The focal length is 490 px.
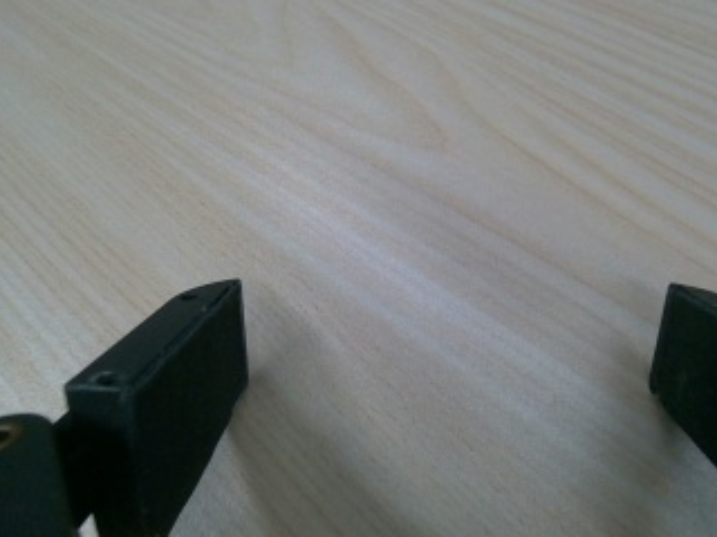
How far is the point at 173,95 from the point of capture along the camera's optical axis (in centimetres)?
14.5

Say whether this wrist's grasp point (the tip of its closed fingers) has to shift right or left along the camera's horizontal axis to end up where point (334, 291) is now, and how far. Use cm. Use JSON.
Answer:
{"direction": "left", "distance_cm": 2.4}

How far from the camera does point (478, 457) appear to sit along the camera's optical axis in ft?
0.300

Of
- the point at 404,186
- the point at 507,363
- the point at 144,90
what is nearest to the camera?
the point at 507,363

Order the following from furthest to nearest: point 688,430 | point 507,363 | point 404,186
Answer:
point 404,186 > point 507,363 > point 688,430

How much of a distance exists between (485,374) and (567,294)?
0.027 metres

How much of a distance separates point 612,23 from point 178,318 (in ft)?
0.506

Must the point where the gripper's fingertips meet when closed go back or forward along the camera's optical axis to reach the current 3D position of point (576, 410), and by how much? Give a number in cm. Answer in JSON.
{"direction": "back", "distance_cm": 1.7}

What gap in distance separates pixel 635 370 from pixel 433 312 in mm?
44

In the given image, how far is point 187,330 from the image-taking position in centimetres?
7.1

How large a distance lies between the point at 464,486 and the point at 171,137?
114mm

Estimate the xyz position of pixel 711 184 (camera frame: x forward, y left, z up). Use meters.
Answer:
(0.116, -0.090, 0.021)

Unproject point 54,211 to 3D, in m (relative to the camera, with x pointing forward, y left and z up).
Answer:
(0.128, 0.076, 0.014)

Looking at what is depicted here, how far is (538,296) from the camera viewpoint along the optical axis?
0.347 feet

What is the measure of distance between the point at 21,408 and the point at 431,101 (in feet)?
0.398

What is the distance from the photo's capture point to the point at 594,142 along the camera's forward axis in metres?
0.125

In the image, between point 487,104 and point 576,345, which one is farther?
point 487,104

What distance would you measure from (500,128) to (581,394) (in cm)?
7.3

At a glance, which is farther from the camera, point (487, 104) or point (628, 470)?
point (487, 104)

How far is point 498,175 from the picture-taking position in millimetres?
122

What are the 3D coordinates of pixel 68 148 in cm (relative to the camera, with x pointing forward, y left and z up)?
(13.8, 7.8, 3.2)

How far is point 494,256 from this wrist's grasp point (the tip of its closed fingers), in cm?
1.8

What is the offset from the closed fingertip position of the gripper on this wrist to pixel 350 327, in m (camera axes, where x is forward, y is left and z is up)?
(-0.005, 0.020, -0.004)

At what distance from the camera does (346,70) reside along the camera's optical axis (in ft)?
0.474

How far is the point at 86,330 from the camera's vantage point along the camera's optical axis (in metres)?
0.112

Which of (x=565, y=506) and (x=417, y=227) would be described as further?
(x=417, y=227)

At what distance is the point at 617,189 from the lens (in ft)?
0.385
